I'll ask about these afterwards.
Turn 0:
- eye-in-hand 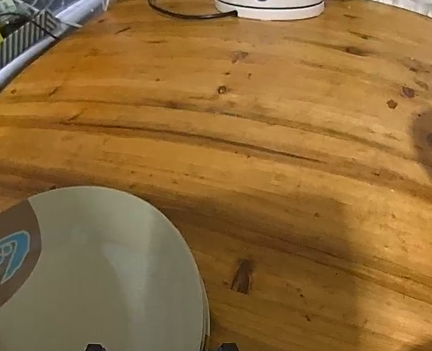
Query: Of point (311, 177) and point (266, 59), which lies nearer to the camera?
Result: Point (311, 177).
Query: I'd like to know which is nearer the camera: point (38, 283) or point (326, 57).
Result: Point (38, 283).
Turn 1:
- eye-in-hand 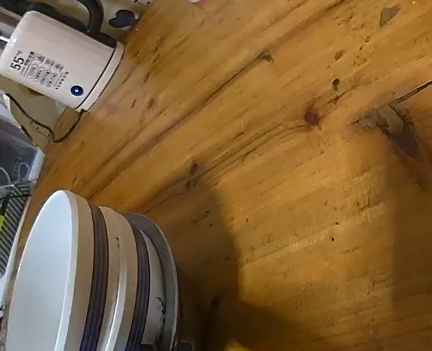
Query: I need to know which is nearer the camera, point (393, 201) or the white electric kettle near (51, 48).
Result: Point (393, 201).
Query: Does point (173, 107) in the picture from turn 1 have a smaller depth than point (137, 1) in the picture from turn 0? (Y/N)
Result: Y.
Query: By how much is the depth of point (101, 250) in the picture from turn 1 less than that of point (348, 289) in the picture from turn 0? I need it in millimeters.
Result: 43 millimetres.
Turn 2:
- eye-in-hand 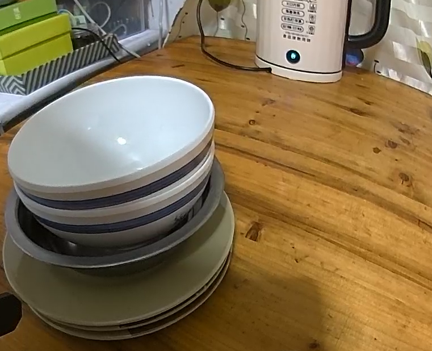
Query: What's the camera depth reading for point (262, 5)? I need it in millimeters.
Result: 488 millimetres.
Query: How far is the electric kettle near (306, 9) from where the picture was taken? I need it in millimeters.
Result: 446 millimetres.
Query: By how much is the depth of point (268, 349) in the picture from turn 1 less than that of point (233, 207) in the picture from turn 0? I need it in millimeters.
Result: 71 millimetres.
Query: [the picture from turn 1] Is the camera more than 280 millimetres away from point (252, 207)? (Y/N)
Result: N.
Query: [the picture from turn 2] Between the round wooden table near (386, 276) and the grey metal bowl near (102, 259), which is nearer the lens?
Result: The grey metal bowl.
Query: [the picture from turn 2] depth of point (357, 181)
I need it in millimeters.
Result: 308 millimetres.
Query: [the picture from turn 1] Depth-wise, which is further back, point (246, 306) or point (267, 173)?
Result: Point (267, 173).
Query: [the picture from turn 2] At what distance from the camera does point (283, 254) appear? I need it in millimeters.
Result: 235 millimetres.
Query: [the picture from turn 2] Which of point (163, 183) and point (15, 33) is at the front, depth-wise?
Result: Point (163, 183).
